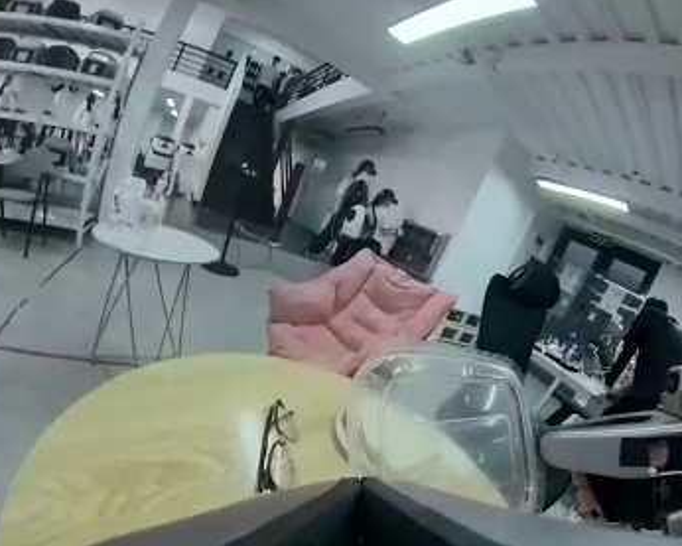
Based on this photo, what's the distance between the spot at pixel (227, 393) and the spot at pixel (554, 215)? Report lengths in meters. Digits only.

5.48

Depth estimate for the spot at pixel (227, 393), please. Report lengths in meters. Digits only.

0.37

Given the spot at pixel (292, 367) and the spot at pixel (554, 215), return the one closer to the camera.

spot at pixel (292, 367)

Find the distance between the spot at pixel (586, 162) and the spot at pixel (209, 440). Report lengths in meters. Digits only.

4.30

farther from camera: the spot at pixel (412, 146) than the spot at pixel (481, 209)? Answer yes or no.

yes

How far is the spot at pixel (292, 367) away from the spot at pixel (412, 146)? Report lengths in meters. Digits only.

4.55

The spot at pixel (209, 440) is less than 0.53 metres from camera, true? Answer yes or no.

yes

